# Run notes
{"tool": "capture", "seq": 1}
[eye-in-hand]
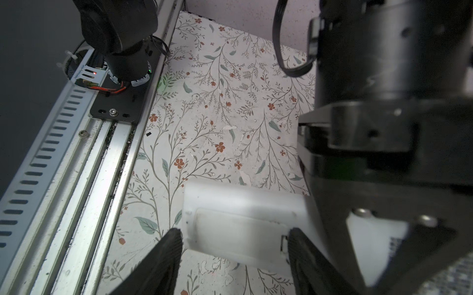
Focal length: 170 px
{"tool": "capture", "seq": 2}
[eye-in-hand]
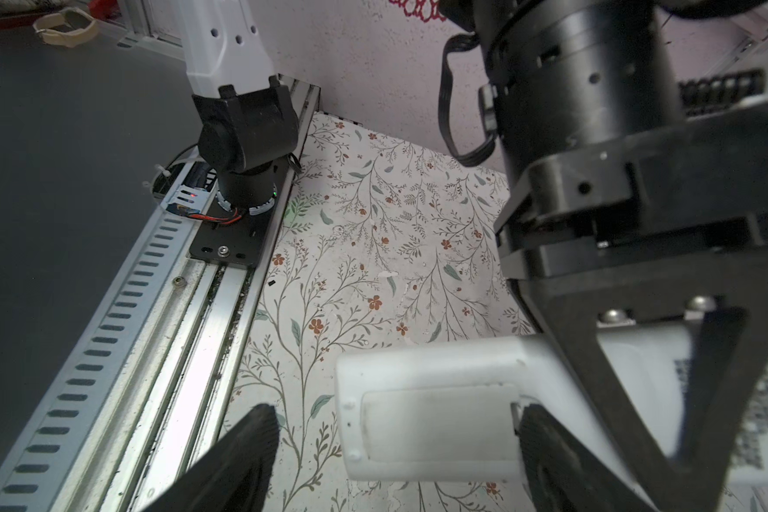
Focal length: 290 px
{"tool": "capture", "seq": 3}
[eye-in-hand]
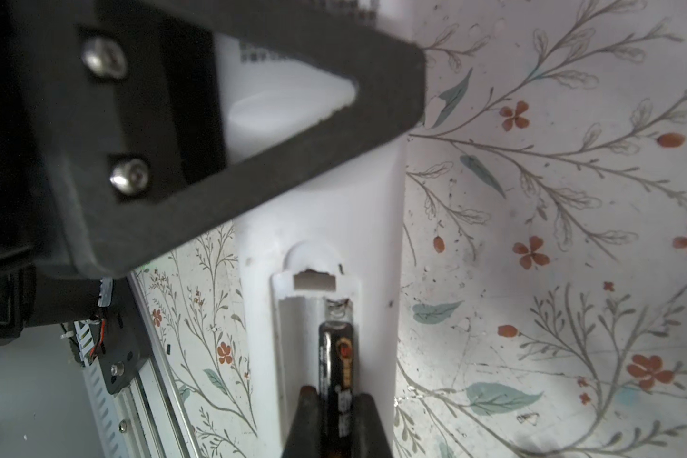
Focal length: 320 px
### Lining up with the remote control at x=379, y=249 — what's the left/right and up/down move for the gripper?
Right 0.012 metres; up 0.046 metres

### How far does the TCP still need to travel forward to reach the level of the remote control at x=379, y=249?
Roughly 0.011 metres

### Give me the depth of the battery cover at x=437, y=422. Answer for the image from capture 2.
Roughly 0.108 metres

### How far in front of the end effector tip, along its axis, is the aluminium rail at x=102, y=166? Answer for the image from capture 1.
Roughly 0.144 metres

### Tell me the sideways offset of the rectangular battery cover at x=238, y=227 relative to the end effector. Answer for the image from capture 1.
Right 0.003 metres

